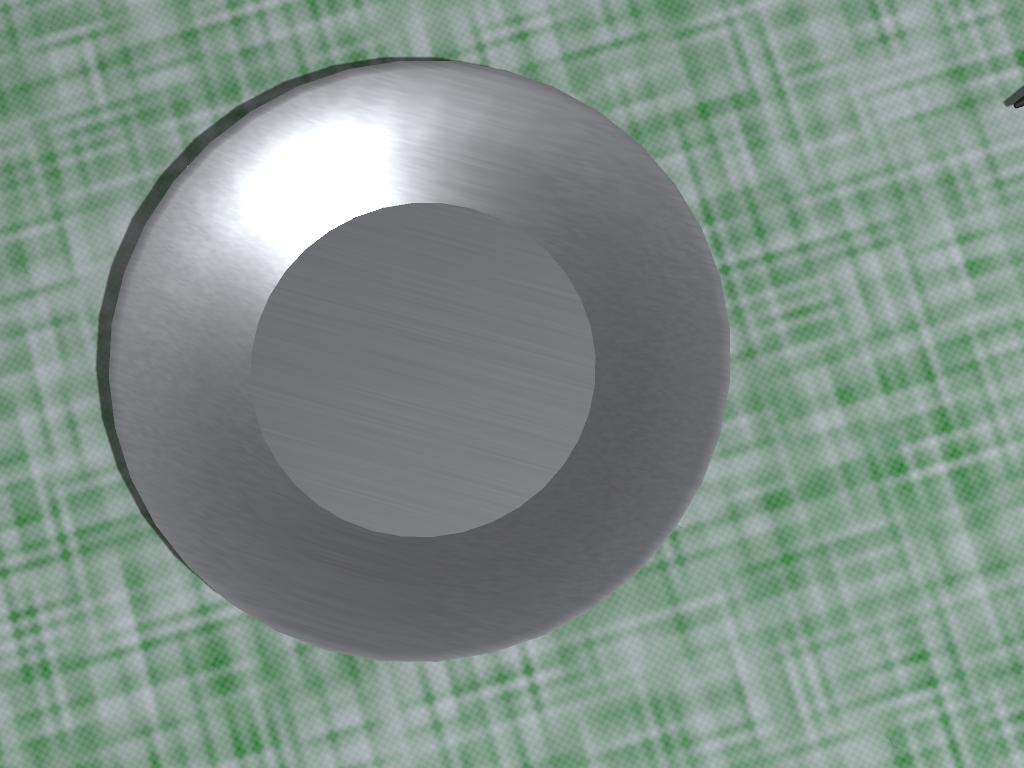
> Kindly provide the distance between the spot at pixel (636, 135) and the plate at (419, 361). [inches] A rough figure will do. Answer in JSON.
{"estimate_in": 4}
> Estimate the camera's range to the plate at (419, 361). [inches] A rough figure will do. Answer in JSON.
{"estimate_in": 32}
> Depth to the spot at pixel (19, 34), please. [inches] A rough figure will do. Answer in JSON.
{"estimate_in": 33}
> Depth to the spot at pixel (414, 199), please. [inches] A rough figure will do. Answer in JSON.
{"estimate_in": 32}
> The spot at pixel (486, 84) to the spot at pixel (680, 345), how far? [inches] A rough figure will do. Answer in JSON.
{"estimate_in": 4}
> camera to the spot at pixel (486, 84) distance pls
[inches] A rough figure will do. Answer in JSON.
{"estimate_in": 32}
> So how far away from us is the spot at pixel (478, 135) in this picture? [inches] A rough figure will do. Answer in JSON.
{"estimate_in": 32}
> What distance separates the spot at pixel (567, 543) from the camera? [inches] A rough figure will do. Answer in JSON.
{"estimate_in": 31}
